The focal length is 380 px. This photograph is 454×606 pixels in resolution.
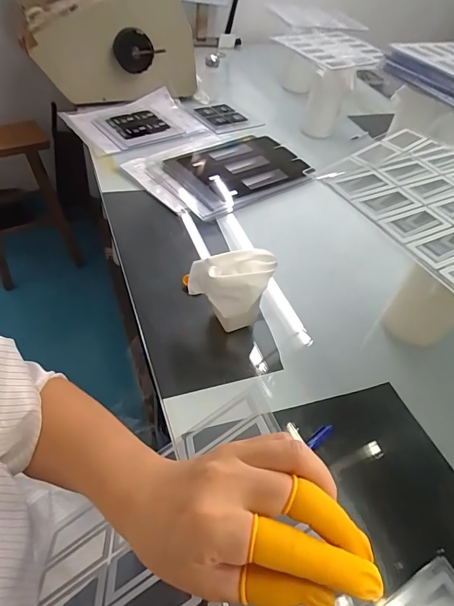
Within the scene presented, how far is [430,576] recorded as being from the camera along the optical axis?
0.391 m

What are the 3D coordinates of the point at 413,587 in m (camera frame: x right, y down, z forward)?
(0.186, 0.283, 0.383)

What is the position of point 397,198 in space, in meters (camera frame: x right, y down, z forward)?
(0.206, -0.126, 0.465)

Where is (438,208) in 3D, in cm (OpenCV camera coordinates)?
(25.1, -11.2, 45.8)

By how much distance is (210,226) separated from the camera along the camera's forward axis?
0.826 meters

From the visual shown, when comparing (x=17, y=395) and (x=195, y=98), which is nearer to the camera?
(x=17, y=395)

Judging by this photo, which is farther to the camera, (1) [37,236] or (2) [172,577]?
(1) [37,236]

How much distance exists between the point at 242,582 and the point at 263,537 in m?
0.036

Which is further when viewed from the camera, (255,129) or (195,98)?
(195,98)

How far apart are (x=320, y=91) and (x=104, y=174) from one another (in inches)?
26.08

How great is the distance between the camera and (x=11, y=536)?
274mm

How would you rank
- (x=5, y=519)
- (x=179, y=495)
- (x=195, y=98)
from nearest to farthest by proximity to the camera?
(x=179, y=495)
(x=5, y=519)
(x=195, y=98)

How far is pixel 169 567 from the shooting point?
0.654 feet

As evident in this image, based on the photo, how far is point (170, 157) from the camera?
99.2 centimetres

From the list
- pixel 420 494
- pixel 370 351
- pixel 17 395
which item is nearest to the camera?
pixel 17 395

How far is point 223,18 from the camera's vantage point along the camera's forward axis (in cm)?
152.2

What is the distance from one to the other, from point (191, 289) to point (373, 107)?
3.798 ft

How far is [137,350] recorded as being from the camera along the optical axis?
1300mm

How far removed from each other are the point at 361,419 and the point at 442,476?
6.52 inches

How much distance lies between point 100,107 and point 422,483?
121.3cm

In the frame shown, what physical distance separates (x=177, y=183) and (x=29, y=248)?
116.1cm

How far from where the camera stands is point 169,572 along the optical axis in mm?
203

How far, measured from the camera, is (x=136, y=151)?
3.181 feet
